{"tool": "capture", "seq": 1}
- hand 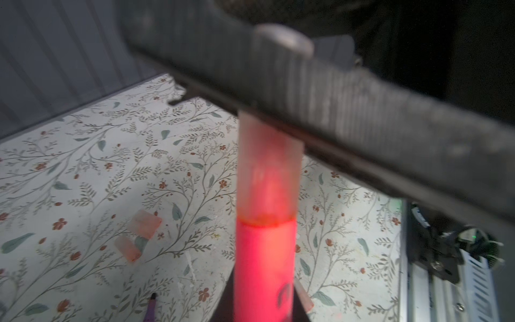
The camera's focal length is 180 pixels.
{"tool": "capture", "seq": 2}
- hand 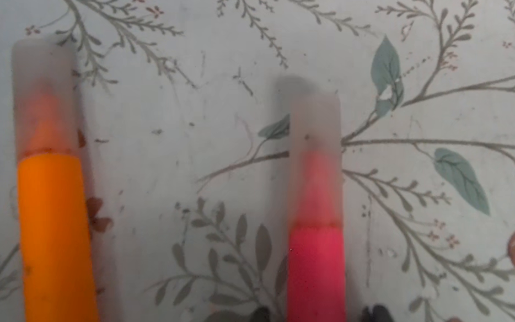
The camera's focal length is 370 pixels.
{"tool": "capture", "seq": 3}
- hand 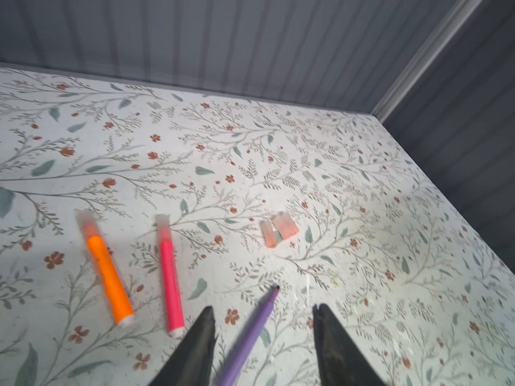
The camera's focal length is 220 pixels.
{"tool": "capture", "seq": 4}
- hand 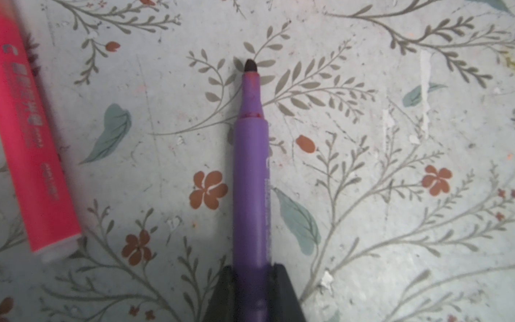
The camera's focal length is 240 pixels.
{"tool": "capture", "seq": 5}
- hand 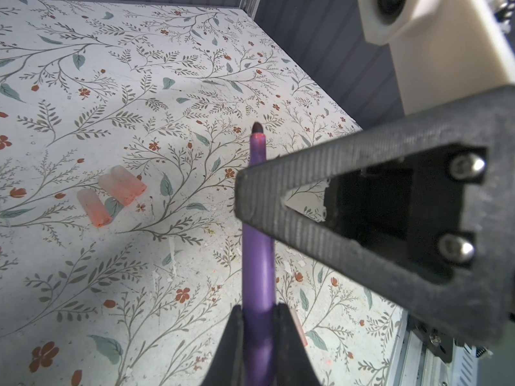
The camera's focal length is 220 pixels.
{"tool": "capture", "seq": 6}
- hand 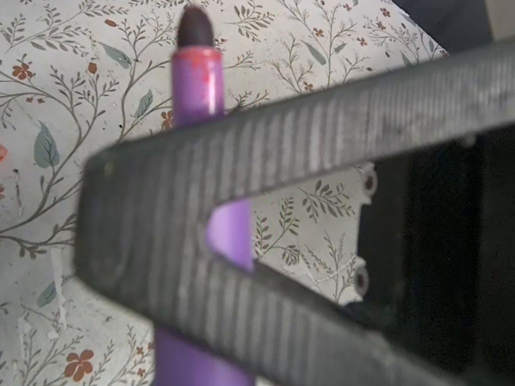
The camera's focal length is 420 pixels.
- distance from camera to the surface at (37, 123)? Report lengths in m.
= 0.267
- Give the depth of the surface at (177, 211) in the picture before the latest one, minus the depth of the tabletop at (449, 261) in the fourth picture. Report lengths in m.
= 0.148
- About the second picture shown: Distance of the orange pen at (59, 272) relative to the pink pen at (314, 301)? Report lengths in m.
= 0.063
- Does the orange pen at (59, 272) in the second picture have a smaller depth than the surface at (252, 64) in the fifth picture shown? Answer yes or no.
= yes
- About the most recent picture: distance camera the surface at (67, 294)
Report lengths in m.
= 0.237
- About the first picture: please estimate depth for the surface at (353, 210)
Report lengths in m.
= 0.338
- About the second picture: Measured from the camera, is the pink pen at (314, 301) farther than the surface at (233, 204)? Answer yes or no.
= no
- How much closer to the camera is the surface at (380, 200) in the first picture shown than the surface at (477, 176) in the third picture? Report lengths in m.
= 0.207
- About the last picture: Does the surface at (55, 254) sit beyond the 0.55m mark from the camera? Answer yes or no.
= no
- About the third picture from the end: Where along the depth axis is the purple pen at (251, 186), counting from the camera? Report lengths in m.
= 0.093
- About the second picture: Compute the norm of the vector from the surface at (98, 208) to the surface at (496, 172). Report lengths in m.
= 0.122
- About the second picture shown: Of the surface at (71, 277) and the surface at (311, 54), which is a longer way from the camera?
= surface at (311, 54)
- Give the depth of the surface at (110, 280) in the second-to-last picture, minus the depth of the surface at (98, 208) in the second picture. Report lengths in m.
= 0.083
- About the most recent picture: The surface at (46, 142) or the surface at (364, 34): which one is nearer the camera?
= surface at (46, 142)
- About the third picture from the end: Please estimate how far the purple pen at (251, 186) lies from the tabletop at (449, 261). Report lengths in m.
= 0.094
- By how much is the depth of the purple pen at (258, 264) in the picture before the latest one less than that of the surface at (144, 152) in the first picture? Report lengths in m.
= 0.276
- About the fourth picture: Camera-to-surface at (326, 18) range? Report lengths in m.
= 0.118
